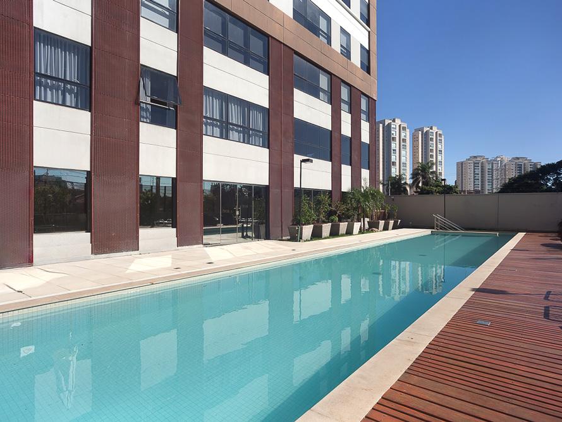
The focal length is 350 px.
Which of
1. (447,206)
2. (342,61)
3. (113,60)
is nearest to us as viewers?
(113,60)

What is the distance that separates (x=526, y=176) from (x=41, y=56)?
69508 millimetres

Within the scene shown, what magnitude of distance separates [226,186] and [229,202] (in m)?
0.69

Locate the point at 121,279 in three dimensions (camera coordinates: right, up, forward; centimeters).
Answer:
(-365, -156, 799)

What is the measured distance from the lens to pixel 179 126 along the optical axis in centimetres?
1329

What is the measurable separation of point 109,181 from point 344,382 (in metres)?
10.3

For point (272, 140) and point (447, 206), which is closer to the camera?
point (272, 140)

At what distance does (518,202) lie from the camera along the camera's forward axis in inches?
1008

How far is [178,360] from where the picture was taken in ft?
15.2

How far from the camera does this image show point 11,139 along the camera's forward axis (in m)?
9.10

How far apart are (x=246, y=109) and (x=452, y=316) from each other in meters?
13.3

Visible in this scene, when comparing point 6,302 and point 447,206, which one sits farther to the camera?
point 447,206

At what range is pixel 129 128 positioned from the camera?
11764 millimetres

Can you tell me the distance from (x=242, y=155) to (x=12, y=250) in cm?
935

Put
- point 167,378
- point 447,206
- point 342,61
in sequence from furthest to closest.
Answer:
point 447,206 → point 342,61 → point 167,378

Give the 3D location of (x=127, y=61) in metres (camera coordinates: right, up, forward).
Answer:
(-5.16, 5.03, 11.71)

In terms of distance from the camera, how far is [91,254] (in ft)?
35.4

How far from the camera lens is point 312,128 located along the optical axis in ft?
67.8

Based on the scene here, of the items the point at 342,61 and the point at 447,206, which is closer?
the point at 342,61

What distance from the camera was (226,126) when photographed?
605 inches

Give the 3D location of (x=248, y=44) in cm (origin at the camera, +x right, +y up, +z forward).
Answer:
(-151, 776, 1638)

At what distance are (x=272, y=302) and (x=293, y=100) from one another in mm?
14119

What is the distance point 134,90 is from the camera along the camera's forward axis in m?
11.9
